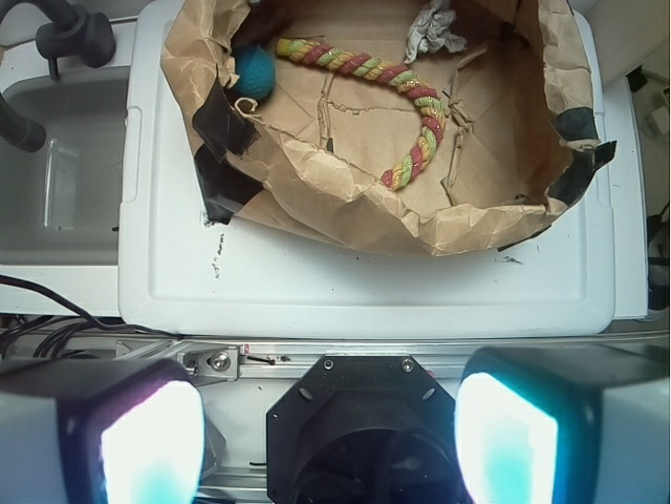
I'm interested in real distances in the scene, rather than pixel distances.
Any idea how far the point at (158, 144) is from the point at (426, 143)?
21.9 centimetres

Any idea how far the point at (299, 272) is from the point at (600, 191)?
26.5 centimetres

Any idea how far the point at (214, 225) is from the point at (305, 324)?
10.9 centimetres

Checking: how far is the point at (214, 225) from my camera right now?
28.0 centimetres

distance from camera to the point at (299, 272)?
27.6 centimetres

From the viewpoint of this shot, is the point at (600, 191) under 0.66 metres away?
yes

